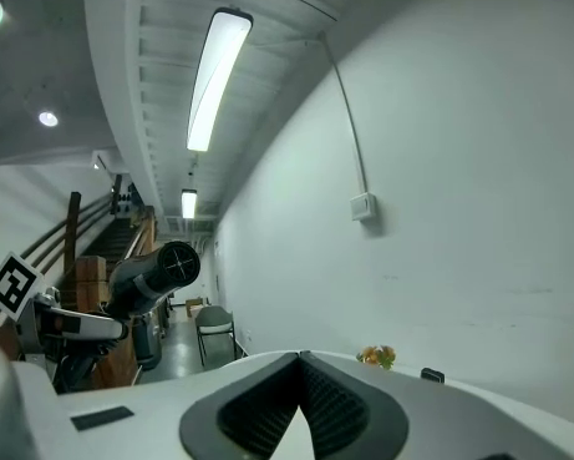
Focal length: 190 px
camera-to-pixel [352, 249] distance (m) = 0.74
depth reading for pixel [243, 89] (m) = 1.42
viewer distance to pixel [279, 213] (m) = 1.34
pixel [212, 152] distance from viewpoint (m) = 2.20
